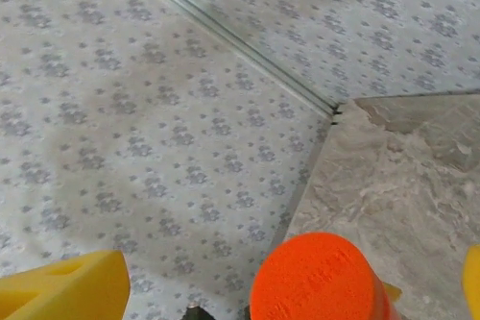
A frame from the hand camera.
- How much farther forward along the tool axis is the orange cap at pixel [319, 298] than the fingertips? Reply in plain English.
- Moving straight along its axis, the tool tip reaches the level of the orange cap at pixel [319, 298] after 0.028 meters.
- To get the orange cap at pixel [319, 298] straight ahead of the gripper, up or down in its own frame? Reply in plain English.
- In the end effector's frame, pointing straight at the orange cap at pixel [319, 298] requires the gripper to move down.
